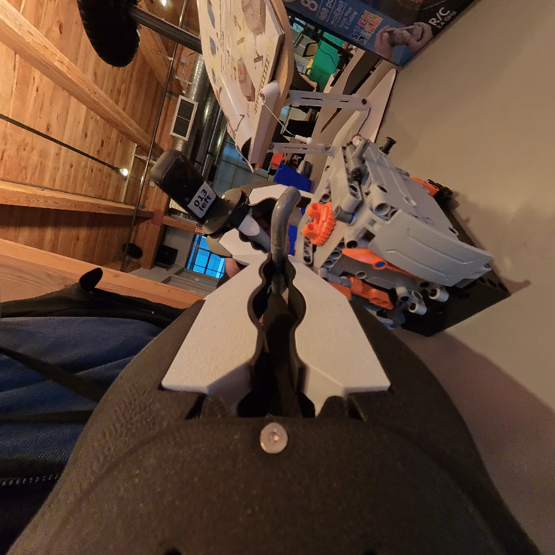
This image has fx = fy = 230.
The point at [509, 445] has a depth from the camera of 0.11 meters.
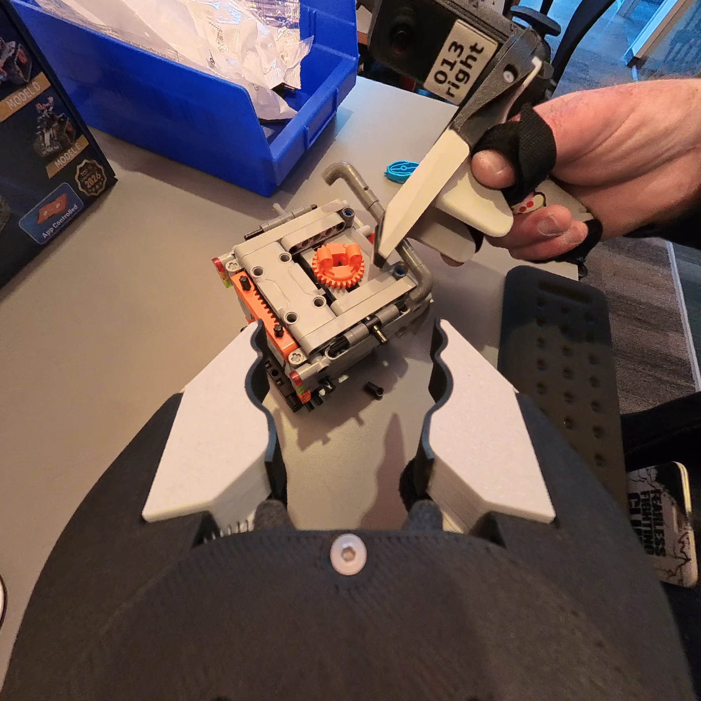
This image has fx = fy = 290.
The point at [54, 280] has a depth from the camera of 0.25 meters.
